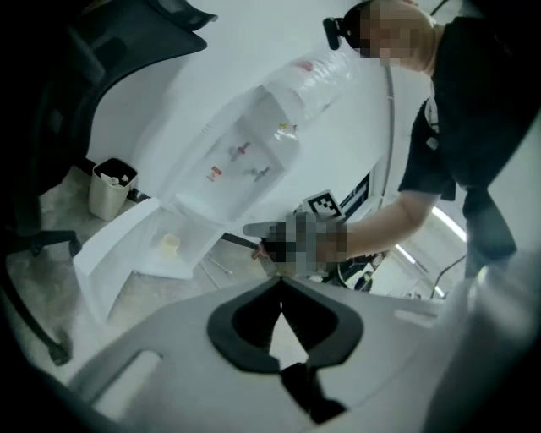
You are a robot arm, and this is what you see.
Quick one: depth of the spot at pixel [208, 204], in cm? 40.6
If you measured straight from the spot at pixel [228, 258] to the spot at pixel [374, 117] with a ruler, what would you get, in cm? 218.7
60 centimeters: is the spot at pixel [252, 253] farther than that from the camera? yes
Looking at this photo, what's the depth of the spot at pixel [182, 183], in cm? 30.9
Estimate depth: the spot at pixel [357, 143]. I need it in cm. 120.6
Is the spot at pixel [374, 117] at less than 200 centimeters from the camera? yes
